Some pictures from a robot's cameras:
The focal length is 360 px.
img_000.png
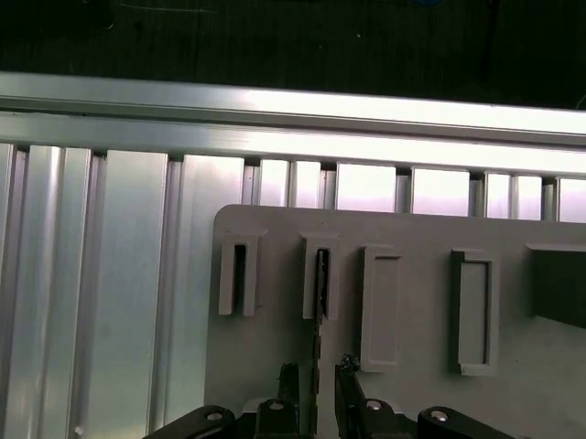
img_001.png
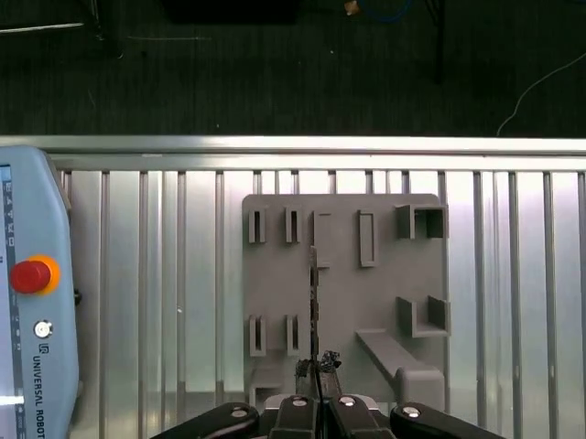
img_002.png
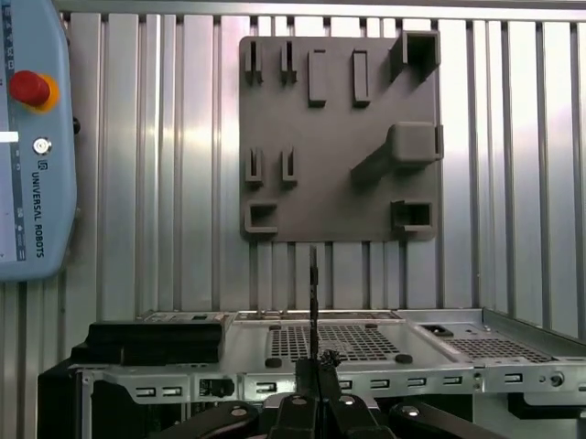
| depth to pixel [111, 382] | 208 mm |
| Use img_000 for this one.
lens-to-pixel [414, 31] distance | 1027 mm |
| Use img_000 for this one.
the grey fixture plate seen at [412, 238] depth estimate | 182 mm |
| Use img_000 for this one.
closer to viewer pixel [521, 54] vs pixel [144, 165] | pixel [144, 165] |
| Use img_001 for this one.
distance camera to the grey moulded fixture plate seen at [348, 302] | 375 mm |
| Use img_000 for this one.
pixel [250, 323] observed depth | 179 mm |
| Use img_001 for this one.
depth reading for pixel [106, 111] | 1180 mm |
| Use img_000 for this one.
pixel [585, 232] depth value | 187 mm |
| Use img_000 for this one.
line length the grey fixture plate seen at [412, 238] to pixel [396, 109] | 68 mm |
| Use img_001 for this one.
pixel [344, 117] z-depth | 1208 mm |
